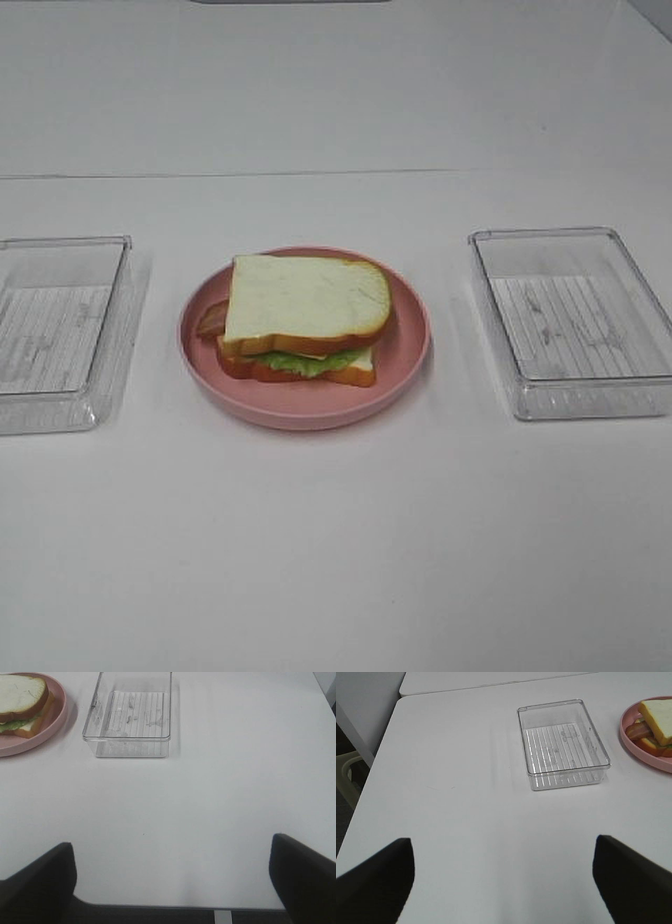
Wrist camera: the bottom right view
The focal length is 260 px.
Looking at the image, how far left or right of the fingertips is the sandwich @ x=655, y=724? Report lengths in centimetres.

Right: 27.1 centimetres

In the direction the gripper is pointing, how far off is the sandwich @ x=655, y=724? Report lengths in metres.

0.358 metres

